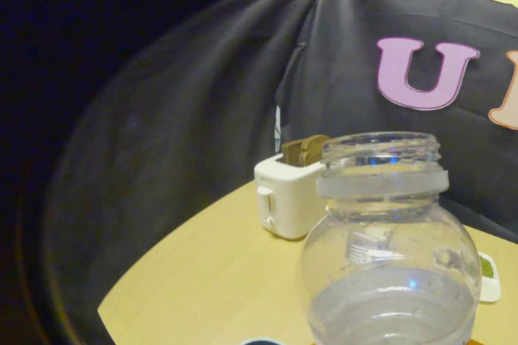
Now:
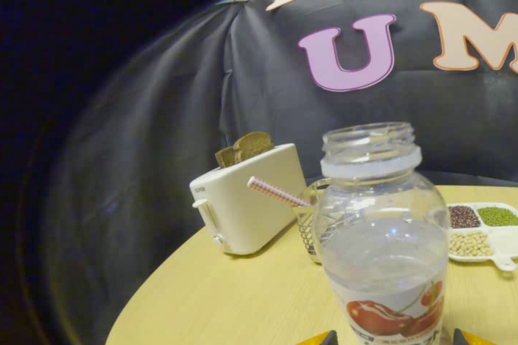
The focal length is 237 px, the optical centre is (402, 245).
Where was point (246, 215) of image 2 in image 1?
[296, 213]
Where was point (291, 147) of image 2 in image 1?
hidden
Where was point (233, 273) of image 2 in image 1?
[272, 252]
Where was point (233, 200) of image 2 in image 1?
[291, 200]
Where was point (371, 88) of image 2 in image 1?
[424, 112]
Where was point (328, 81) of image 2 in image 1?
[390, 90]
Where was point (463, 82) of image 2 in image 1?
[504, 138]
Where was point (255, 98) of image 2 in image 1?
[316, 78]
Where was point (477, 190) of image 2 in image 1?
[474, 232]
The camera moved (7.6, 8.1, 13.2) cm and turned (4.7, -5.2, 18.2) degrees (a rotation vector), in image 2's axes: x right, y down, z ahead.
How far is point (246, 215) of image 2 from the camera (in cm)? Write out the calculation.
Same point in image 1: (296, 213)
Lens distortion: too large to triangulate
Estimated depth ≈ 32.0 cm
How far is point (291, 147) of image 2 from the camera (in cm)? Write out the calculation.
Same point in image 1: hidden, so can't triangulate
Estimated depth ≈ 39.4 cm
